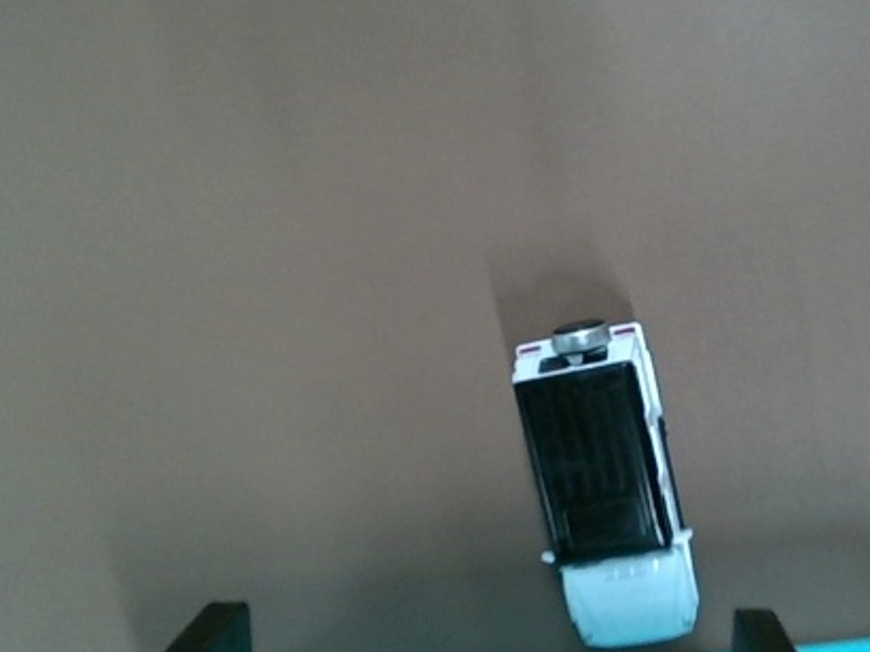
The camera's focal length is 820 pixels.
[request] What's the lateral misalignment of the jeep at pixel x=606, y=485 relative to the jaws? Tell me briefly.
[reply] Approximately 3.1 cm to the right.
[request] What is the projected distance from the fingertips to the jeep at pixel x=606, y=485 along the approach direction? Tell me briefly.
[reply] Still 12.5 cm.
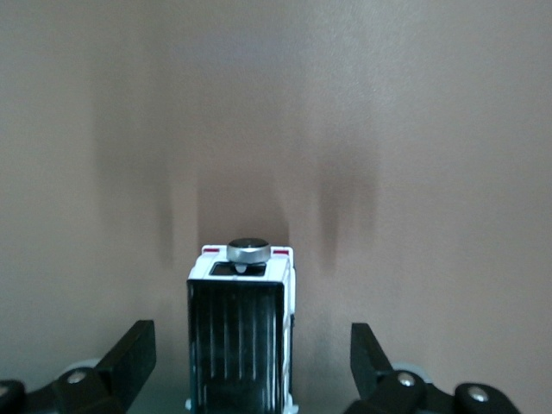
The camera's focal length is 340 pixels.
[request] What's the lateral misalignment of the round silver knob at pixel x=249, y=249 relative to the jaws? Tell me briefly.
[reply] Approximately 0.2 cm to the left.
